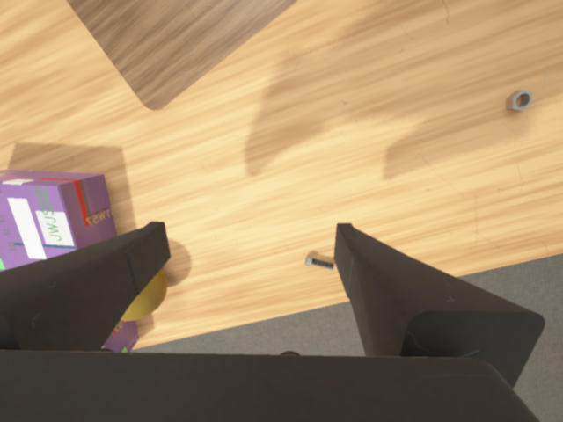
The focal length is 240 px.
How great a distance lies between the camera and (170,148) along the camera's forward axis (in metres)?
0.153

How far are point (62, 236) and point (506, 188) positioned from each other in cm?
27.4

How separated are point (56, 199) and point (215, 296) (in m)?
0.120

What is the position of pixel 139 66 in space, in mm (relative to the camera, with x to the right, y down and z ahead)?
(-83, -85, 138)

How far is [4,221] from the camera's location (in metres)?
0.139

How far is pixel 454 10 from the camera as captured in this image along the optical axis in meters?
0.122

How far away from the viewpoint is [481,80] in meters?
0.131

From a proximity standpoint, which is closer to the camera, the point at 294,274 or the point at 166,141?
the point at 166,141

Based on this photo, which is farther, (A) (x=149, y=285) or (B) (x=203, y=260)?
(B) (x=203, y=260)

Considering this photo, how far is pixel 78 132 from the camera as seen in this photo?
0.153m

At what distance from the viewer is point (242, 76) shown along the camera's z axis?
13.7 centimetres

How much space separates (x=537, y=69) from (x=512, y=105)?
2.2 cm

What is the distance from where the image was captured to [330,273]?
0.582 feet

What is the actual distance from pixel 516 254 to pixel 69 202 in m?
0.290

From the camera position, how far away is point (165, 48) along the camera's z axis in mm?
134

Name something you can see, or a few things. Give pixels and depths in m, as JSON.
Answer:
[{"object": "bolt", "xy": [318, 263], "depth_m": 0.169}, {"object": "nut", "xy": [523, 103], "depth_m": 0.131}]

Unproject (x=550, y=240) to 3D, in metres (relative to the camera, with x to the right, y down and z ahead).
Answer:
(0.182, 0.020, 0.159)
